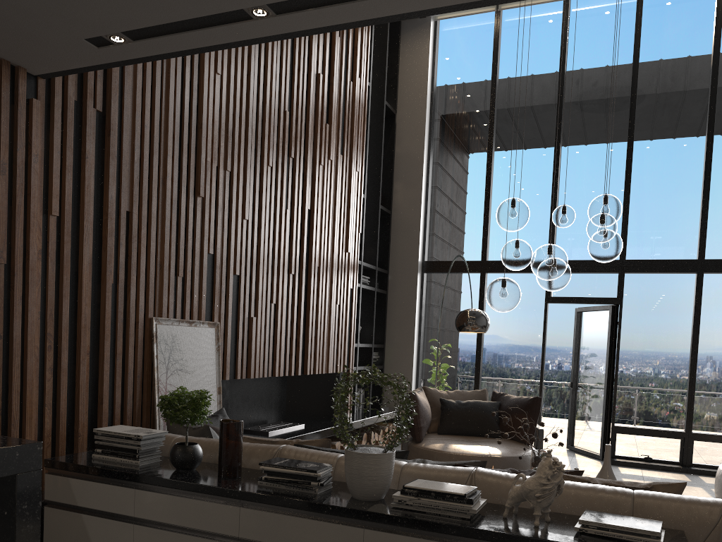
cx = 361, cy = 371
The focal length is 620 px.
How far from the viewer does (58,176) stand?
3319 mm

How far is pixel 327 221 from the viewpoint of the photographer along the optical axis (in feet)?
20.8

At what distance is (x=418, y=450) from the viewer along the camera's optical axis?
599cm

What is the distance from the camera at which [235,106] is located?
15.6 ft

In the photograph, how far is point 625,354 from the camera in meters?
7.70

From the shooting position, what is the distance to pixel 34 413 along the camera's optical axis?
3.30 meters

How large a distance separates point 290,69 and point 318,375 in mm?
3057

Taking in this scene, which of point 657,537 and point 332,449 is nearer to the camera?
point 657,537

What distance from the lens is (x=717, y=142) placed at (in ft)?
23.8

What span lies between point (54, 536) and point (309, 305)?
3502mm

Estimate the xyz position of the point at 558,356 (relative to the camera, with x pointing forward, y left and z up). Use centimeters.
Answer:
(2472, -792, 62)

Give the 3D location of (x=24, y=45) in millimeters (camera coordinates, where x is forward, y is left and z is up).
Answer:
(2847, 1553, 1503)

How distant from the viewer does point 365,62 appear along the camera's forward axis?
700cm

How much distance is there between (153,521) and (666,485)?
226 cm

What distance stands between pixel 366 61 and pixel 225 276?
3745 millimetres

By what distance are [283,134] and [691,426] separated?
5694 millimetres

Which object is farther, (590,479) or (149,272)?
(149,272)

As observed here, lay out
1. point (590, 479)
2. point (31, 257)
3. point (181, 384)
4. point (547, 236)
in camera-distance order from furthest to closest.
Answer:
point (547, 236)
point (181, 384)
point (31, 257)
point (590, 479)

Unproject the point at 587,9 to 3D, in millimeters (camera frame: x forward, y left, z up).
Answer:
(7768, -2853, 4553)

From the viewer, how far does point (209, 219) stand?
15.0 feet

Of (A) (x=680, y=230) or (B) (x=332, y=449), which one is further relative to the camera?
(A) (x=680, y=230)

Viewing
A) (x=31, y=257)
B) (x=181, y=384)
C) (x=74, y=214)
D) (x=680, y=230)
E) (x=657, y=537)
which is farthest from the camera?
(x=680, y=230)

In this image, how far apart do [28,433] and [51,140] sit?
5.12 feet
